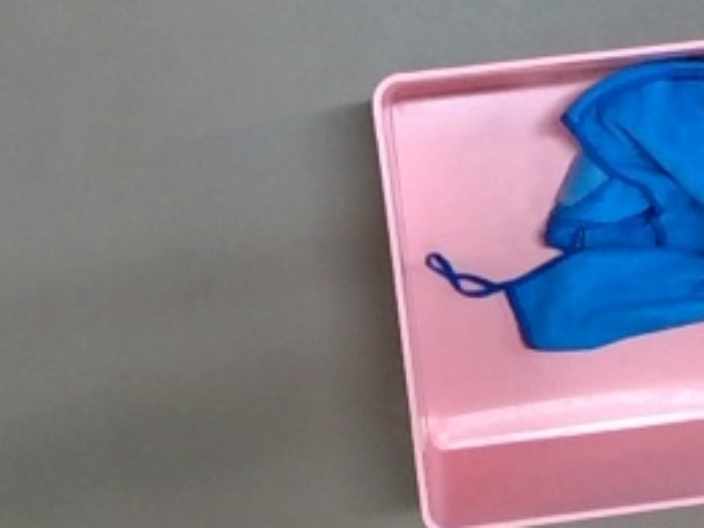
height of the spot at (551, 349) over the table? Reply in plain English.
The spot at (551, 349) is 1.6 cm above the table.
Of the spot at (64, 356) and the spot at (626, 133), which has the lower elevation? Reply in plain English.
Of the spot at (64, 356) and the spot at (626, 133), the spot at (64, 356) is lower.
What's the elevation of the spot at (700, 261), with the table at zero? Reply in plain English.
The spot at (700, 261) is 2.6 cm above the table.
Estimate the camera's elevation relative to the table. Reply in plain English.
The lens's height over the table is 62.7 cm.
